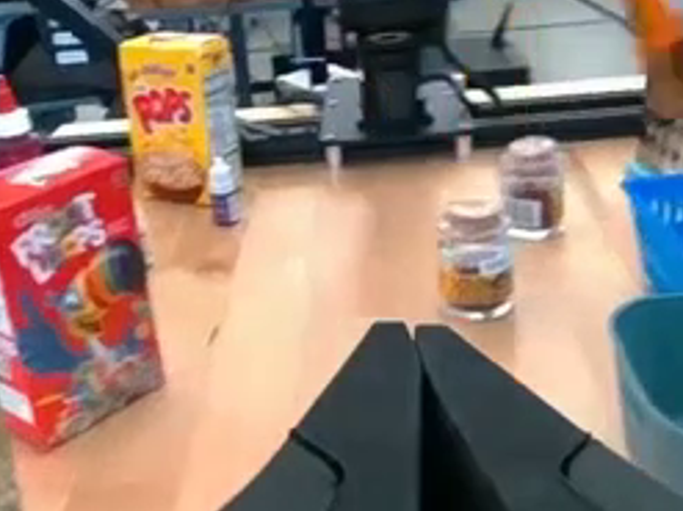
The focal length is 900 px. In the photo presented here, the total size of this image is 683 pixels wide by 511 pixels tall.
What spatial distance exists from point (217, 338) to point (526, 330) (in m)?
0.167

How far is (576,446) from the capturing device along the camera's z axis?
0.243 feet

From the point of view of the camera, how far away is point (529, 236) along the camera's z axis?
22.77 inches

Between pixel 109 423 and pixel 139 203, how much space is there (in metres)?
0.300

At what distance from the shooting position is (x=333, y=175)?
2.376 feet

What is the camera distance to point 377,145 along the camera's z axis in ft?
2.439

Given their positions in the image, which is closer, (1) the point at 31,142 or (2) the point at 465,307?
(2) the point at 465,307

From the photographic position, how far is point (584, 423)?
0.400 m

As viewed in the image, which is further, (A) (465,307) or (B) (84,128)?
(B) (84,128)

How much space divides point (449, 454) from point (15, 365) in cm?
35.0

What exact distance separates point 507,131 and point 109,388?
439mm

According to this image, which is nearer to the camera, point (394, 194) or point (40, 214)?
point (40, 214)

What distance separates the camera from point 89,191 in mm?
396

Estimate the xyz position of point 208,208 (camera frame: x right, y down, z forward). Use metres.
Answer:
(-0.100, -0.036, 0.676)

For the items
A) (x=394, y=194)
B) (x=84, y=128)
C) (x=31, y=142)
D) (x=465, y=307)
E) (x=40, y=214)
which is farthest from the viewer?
(x=84, y=128)

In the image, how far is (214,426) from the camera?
0.420 metres

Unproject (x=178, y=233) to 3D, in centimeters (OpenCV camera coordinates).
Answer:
(-11.7, -1.6, 64.1)

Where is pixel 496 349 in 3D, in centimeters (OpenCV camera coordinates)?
(7.8, 4.7, 46.1)

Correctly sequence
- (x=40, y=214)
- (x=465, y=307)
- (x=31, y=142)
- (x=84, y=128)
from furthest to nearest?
1. (x=84, y=128)
2. (x=31, y=142)
3. (x=465, y=307)
4. (x=40, y=214)

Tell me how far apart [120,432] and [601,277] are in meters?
0.282

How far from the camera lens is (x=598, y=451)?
0.241 feet

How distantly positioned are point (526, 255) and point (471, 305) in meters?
0.090

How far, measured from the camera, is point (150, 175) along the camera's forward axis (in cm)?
69.7
